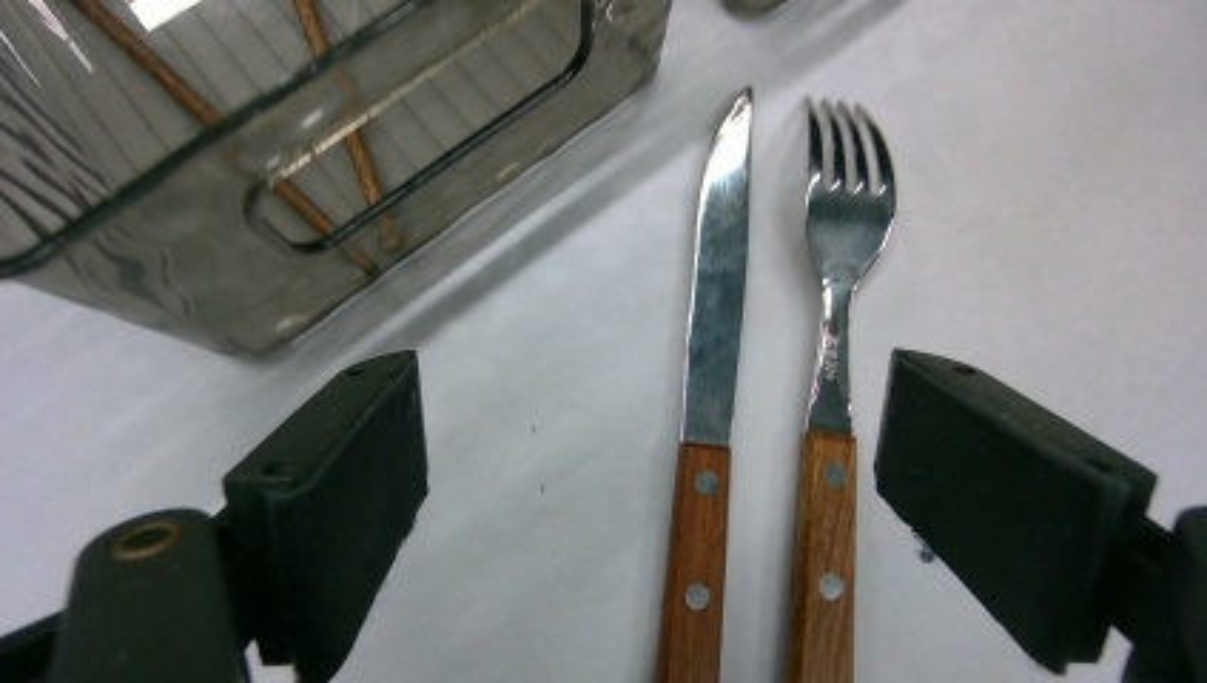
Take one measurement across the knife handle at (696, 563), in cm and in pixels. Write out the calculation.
Physical size ≈ 1.4 cm
Edge pixels: (670, 562), (724, 565)
Apparent size = √((724 - 670)² + (565 - 562)²) = 54 px
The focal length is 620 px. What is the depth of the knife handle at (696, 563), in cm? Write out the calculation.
Distance = focal length × physical size / apparent size = 620 × 1.4 / 54 = 16.1 cm
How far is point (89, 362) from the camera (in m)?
0.16
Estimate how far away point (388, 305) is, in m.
0.17
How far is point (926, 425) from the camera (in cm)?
8.5
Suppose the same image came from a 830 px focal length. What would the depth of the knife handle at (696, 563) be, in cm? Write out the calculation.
Distance = focal length × physical size / apparent size = 830 × 1.4 / 54 = 21.5 cm
